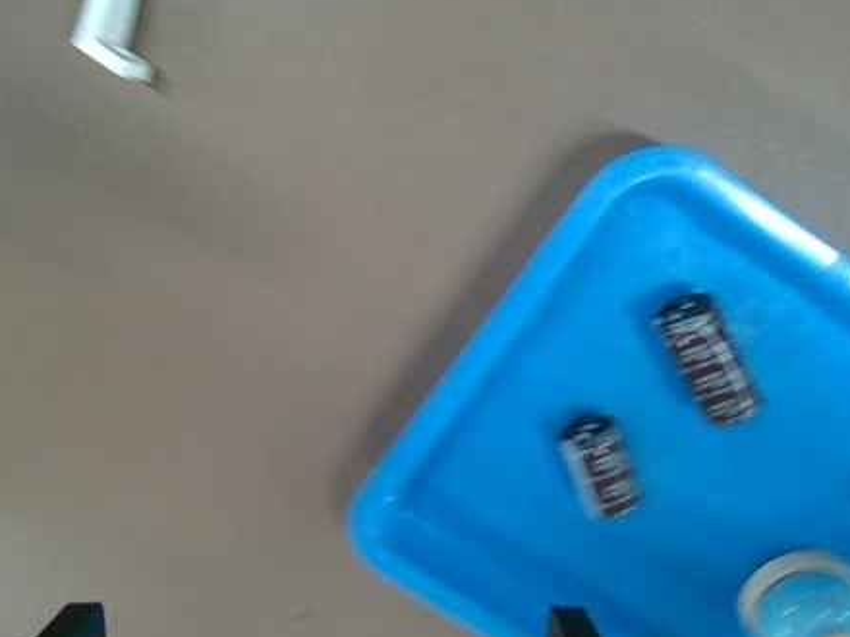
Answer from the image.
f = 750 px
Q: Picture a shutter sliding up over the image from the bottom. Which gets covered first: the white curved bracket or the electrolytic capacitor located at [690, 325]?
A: the electrolytic capacitor
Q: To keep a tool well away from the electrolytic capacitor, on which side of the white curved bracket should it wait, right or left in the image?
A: left
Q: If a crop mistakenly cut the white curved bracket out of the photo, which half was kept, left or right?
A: right
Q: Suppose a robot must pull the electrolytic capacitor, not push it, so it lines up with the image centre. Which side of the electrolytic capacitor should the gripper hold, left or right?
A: left
